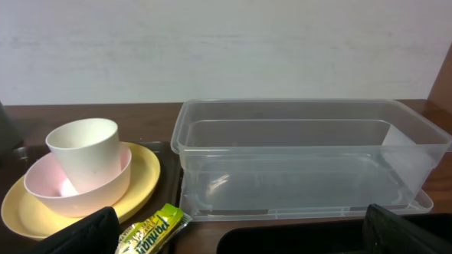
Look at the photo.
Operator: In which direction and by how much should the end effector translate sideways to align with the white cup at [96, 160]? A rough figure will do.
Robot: For the white cup at [96, 160]: 0.17 metres to the left.
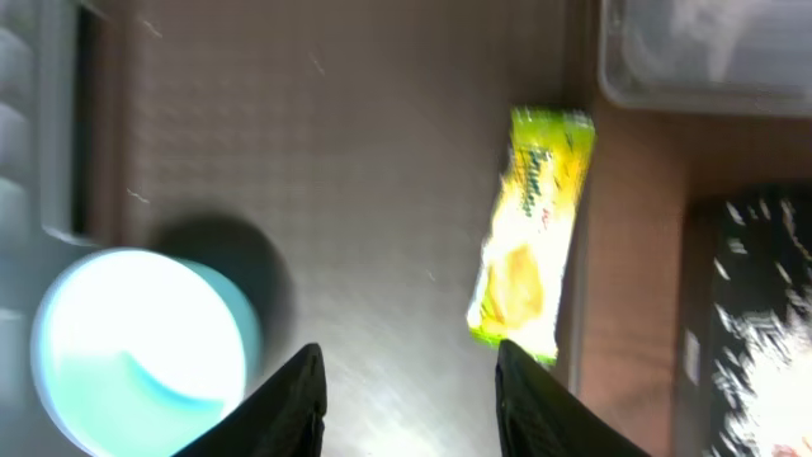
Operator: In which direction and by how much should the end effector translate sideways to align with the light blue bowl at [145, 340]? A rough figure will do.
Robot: For the light blue bowl at [145, 340]: 0.17 metres to the left.
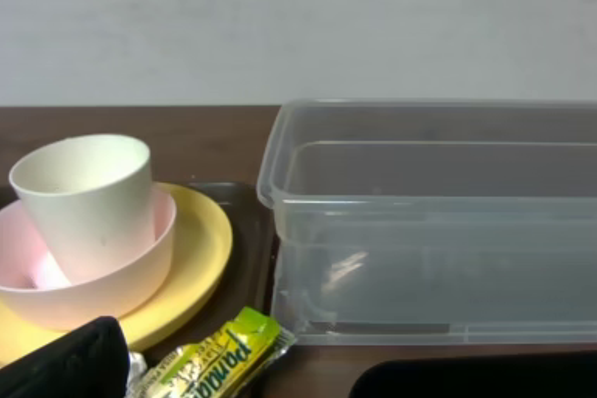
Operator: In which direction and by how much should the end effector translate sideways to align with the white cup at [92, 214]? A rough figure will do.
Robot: For the white cup at [92, 214]: 0.16 metres to the left.
